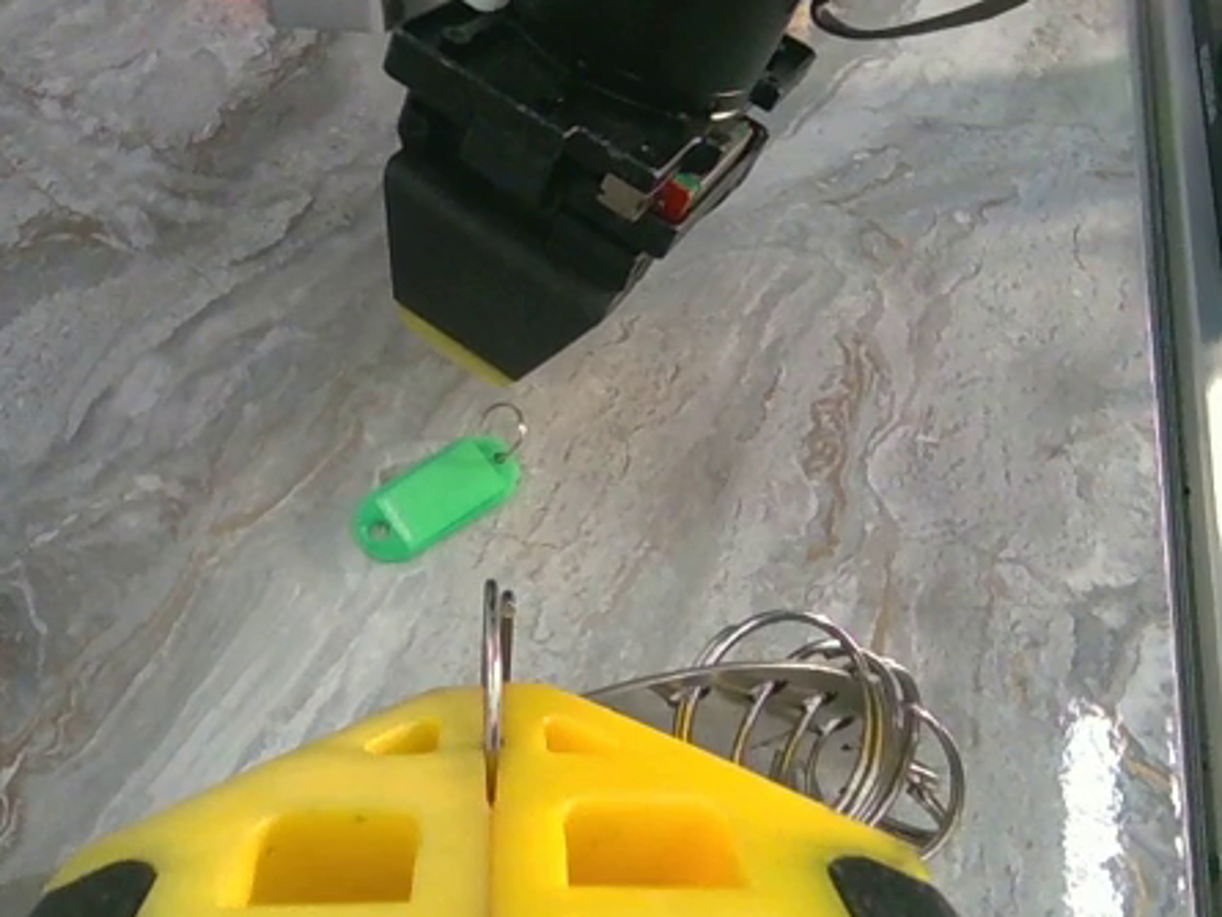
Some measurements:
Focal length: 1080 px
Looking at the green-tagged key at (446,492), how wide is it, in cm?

Approx. 2.1 cm

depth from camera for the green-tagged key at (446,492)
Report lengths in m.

Approx. 0.293 m

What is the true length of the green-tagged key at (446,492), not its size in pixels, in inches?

Approx. 1.9 in

